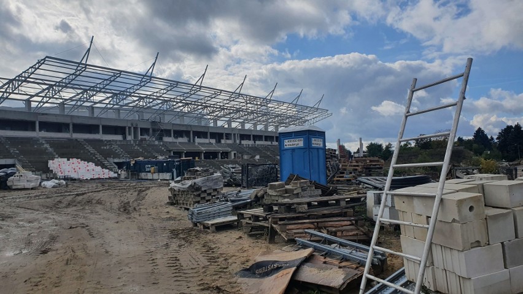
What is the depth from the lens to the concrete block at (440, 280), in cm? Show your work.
Opposite edges: (439, 268), (442, 292)
True size parallel to the image plane ~ 26.9 cm
Apparent size = sqrt((442 - 439)**2 + (292 - 268)**2) = 24 px
Focal length ~ 320 px
Depth = focal length * true size / apparent size = 320 * 26.9 / 24 = 358.7 cm
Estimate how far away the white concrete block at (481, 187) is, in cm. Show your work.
Opposite edges: (463, 184), (495, 180)
True size parallel to the image plane ~ 37.6 cm
Apparent size = sqrt((495 - 463)**2 + (184 - 180)**2) = 32 px
Depth = focal length * true size / apparent size = 320 * 37.6 / 32 = 376.0 cm
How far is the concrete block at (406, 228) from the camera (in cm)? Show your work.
Opposite edges: (404, 211), (407, 236)
True size parallel to the image plane ~ 30.0 cm
Apparent size = sqrt((407 - 404)**2 + (236 - 211)**2) = 25 px
Depth = focal length * true size / apparent size = 320 * 30.0 / 25 = 384.0 cm
